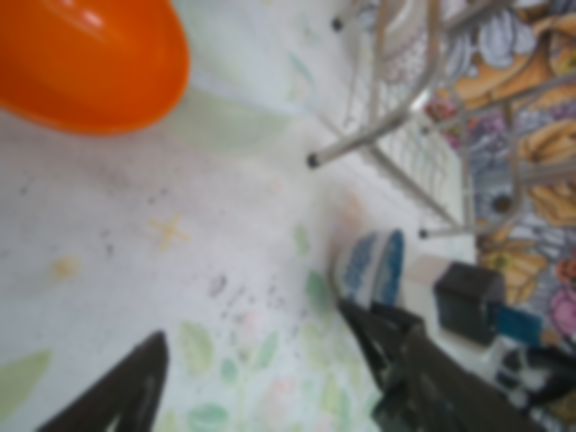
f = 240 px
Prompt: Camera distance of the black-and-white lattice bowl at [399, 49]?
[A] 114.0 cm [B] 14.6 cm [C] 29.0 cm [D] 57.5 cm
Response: C

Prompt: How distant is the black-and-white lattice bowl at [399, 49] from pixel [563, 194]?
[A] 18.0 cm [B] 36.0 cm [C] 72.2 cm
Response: C

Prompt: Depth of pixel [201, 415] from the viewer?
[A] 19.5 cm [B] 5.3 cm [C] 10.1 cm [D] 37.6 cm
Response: A

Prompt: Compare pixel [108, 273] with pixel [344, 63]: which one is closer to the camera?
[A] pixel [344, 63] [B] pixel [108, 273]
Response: B

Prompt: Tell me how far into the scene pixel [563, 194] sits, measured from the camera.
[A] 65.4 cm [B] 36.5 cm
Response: A

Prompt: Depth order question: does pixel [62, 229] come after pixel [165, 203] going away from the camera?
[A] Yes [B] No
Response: B

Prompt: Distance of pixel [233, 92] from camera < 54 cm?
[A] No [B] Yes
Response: B

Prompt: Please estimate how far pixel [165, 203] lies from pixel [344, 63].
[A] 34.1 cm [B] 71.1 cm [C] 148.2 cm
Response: A

